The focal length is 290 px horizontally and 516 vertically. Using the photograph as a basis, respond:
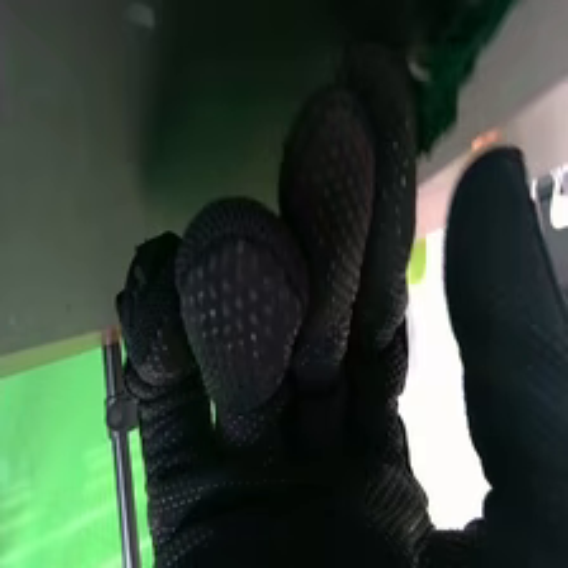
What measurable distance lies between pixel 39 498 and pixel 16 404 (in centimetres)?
19.4

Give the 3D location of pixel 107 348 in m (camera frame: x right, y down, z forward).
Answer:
(-0.234, 0.049, 0.372)

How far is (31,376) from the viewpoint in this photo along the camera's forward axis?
0.980 m

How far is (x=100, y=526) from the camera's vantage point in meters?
1.013

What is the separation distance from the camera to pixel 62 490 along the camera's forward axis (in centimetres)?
97.9

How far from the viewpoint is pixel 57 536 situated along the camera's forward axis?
3.155 ft

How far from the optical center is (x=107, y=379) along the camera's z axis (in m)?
0.370

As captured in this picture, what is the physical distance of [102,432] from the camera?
1.044 m

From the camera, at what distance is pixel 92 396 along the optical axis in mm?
1042

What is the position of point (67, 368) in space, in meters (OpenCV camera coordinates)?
(-0.789, 0.175, 1.020)

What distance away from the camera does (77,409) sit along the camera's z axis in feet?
3.345

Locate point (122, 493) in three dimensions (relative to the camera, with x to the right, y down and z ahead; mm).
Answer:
(-211, 153, 367)

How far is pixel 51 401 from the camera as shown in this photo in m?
0.993
